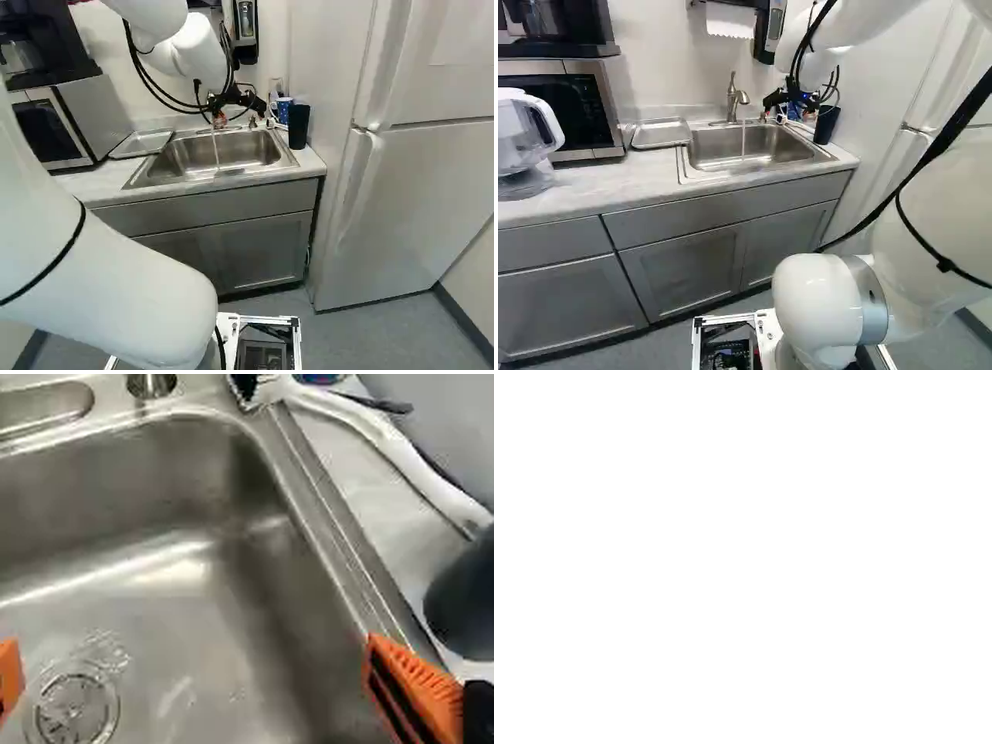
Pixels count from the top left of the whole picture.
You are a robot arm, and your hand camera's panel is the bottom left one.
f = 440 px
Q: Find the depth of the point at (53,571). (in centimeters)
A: 52.5 cm
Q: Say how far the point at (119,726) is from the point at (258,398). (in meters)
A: 0.391 m
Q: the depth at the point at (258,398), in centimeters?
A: 41.8 cm
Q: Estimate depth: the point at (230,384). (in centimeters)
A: 43.8 cm
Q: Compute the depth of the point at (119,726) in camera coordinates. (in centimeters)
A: 49.6 cm
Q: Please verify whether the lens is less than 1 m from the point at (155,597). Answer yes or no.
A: Yes
